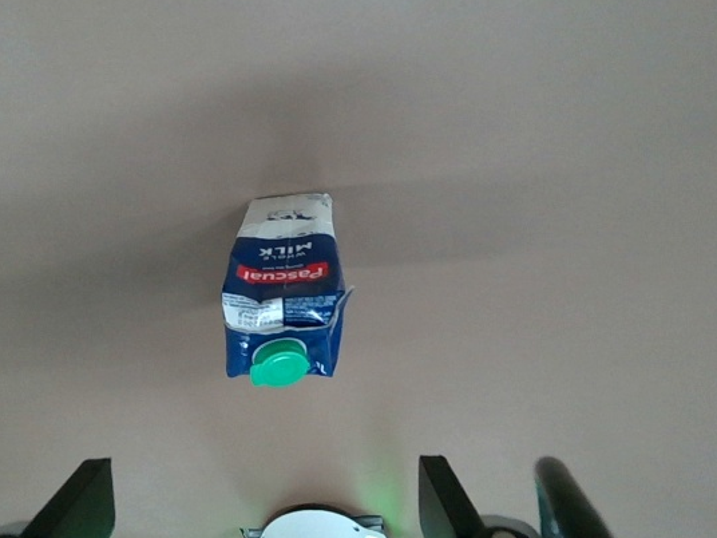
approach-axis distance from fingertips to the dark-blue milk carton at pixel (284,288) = 14.5 centimeters
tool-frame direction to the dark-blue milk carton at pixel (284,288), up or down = up
